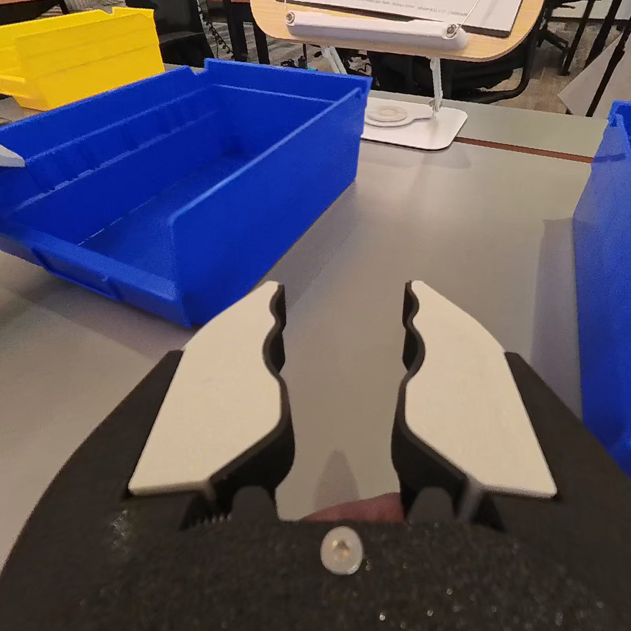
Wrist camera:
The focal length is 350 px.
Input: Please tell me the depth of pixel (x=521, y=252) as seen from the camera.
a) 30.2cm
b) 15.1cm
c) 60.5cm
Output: a
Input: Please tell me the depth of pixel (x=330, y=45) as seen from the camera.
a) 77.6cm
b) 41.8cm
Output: b
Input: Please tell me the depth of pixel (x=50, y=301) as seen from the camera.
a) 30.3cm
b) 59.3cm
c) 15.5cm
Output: a
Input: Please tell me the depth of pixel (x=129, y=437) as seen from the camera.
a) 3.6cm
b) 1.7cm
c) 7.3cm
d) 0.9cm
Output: c
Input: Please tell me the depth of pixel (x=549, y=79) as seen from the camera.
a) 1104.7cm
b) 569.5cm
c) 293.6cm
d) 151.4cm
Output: c
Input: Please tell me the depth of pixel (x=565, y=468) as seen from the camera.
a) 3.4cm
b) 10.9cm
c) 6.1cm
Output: c
